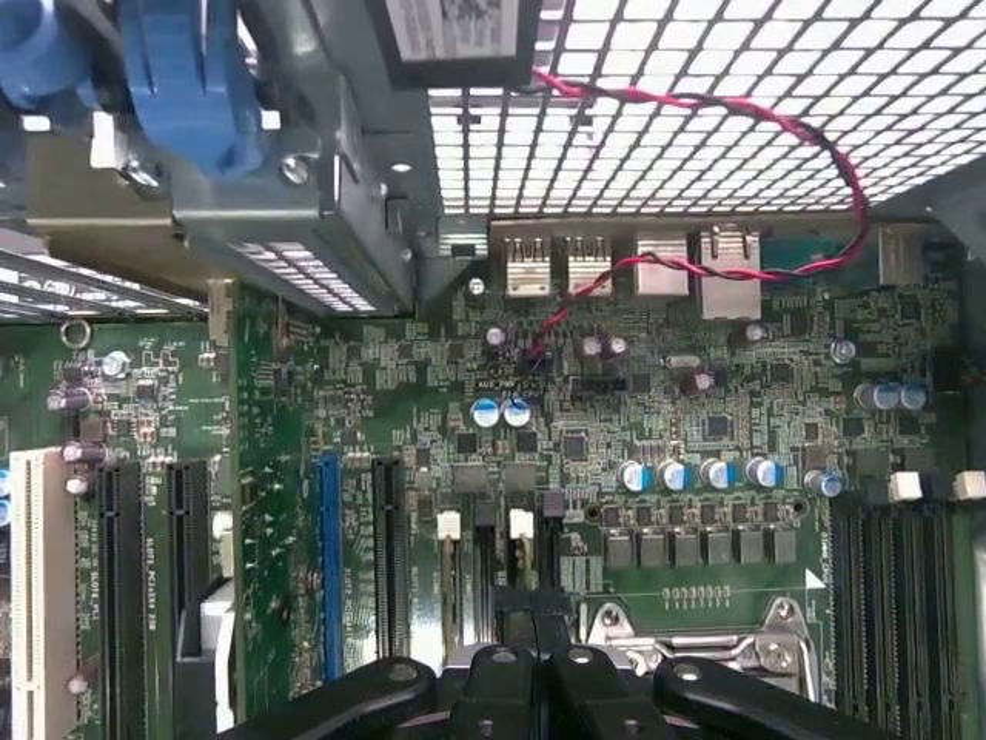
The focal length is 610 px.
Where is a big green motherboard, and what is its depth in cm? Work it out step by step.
Pixel: (649, 474)
Edges: (82, 495), (889, 495)
Span in pixels = 889 − 82 = 807 px
Actual span ≈ 24.2 cm
Distance from the camera = focal length × actual span ÷ span in pixels = 610 × 24.2 ÷ 807 = 18.3 cm
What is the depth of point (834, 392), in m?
0.20
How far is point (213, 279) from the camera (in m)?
0.12
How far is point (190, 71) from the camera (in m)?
0.06
